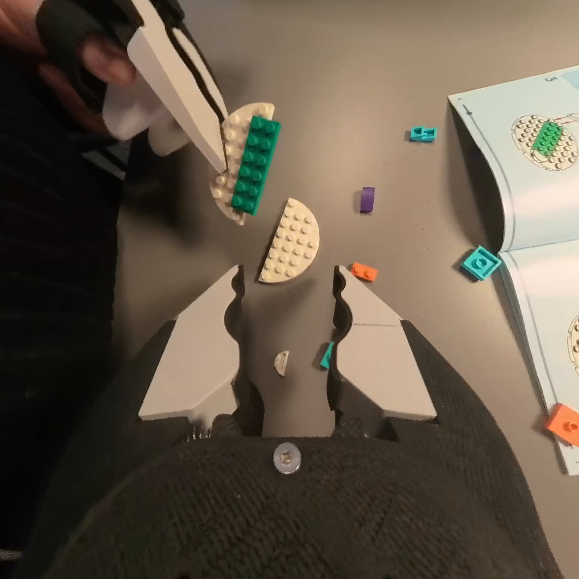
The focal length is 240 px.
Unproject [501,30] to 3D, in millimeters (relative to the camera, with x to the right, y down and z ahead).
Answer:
(154, -188, 176)

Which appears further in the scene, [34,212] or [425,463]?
[34,212]

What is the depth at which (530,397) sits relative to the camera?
141mm

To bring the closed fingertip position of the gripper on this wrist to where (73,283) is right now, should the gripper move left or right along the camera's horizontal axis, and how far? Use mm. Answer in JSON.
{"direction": "left", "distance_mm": 112}

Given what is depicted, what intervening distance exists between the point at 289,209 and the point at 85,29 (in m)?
0.130

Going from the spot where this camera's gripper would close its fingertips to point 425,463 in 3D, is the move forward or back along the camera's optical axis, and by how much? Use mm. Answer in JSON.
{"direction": "back", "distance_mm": 104}

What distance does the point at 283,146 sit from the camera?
18.7 cm

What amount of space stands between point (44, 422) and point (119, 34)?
7.07 inches

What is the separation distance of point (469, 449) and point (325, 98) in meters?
0.228

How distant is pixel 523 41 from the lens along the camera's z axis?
0.567 feet

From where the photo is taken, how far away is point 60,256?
0.122 m

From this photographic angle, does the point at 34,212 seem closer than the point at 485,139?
Yes

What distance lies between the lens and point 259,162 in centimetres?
12.8

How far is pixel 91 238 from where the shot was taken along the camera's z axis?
0.499 ft

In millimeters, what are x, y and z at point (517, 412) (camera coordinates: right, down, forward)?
(132, 71, 140)

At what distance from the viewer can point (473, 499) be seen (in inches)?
1.85

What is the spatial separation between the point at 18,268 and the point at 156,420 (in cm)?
9.9

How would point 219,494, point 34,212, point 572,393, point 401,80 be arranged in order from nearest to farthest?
point 219,494 → point 34,212 → point 572,393 → point 401,80

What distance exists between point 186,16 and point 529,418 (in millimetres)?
403

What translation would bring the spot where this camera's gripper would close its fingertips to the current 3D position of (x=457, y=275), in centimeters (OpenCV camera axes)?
(10.8, 0.5, 0.3)

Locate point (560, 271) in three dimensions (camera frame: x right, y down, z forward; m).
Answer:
(0.161, -0.011, 0.144)

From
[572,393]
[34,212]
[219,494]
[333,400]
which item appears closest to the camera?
[219,494]

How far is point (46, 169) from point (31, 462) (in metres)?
0.143

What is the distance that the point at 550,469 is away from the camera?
0.440 ft

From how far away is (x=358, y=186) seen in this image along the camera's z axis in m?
0.175

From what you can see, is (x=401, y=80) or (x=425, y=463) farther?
(x=401, y=80)

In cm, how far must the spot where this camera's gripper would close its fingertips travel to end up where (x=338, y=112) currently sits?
13.1
